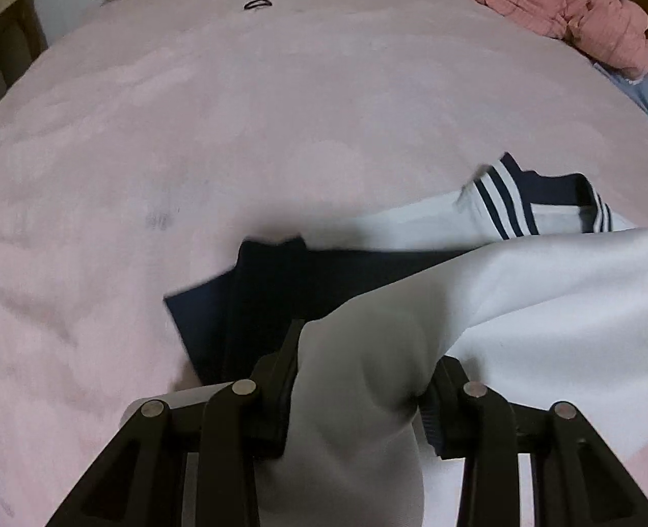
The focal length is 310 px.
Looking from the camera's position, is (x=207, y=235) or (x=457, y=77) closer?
(x=207, y=235)

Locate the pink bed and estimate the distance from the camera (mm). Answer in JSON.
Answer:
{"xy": [203, 136], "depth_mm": 247}

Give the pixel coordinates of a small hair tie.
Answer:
(257, 4)

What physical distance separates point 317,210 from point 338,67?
0.676 ft

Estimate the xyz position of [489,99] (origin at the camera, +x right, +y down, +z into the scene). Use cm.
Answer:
(19.8, -19.8, 30.2)

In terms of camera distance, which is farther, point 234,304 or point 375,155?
point 375,155

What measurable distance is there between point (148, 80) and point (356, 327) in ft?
1.27

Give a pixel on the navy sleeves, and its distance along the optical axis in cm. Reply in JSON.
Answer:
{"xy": [265, 295], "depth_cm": 17.2}

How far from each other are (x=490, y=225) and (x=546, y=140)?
0.18m

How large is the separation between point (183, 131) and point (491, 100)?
1.140 ft

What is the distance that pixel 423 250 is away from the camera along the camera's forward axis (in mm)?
206

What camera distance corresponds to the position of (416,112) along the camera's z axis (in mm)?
274

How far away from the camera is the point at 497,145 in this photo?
0.869 ft

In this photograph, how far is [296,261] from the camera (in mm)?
184

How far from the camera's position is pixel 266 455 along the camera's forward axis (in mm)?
68

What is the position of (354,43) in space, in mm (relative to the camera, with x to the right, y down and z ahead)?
(33, -288, 336)

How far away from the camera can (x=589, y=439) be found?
0.144 ft

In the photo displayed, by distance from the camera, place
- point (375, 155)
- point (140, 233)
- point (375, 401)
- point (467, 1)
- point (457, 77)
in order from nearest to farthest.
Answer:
point (375, 401)
point (140, 233)
point (375, 155)
point (457, 77)
point (467, 1)

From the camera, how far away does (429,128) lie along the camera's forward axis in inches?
10.40

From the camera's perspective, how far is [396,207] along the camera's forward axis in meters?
0.22
